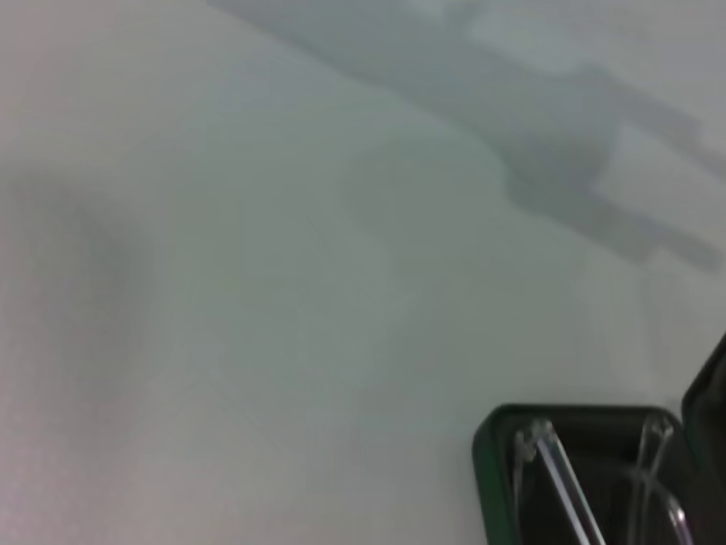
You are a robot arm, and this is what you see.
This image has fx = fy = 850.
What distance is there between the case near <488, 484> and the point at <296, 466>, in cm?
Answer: Roughly 5.6 cm
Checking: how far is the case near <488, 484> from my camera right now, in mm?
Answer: Roughly 249 mm
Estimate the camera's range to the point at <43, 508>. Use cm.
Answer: Roughly 22.0 cm
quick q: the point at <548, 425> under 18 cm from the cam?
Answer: Nope
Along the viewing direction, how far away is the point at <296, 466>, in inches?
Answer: Roughly 9.6 in
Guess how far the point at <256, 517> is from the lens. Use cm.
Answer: Roughly 23.4 cm
